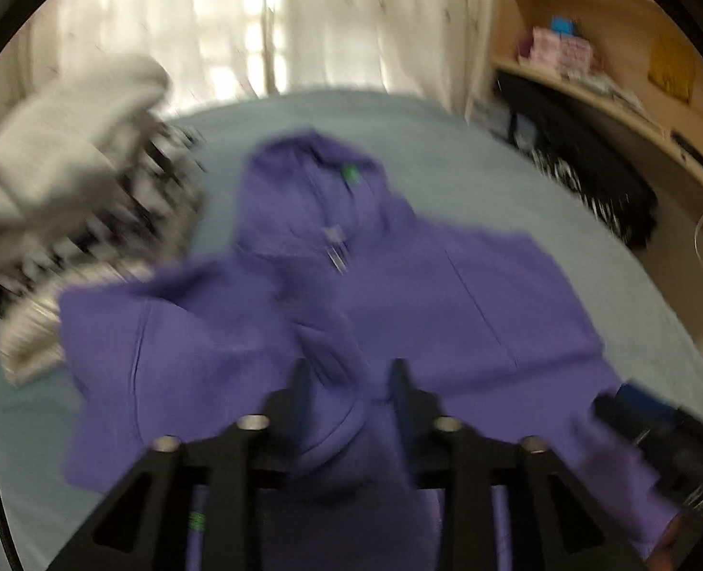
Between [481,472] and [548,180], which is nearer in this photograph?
[481,472]

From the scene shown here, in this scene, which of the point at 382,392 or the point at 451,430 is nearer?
the point at 451,430

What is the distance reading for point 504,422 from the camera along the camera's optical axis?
191mm

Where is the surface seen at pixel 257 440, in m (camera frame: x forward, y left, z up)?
(0.069, 0.025, -0.042)

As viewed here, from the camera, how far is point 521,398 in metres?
0.20

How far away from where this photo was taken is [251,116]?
67.2 cm

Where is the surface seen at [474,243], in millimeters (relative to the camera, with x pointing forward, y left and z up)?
(334, -149, 52)

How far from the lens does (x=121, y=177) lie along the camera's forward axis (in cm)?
18.8

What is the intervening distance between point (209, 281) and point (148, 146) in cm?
17.7

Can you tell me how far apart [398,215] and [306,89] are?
35.07 inches

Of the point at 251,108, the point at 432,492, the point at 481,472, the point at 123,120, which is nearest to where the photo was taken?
the point at 481,472

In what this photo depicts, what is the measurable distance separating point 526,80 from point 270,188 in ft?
3.47

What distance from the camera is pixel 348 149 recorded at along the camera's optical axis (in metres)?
0.44

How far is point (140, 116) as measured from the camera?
226 mm

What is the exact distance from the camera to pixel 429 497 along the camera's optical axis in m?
0.15

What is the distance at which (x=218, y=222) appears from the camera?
0.35 m

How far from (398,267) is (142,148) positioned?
31.0cm

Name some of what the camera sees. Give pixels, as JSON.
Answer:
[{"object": "bunched sleeve cuff", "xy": [342, 428]}]
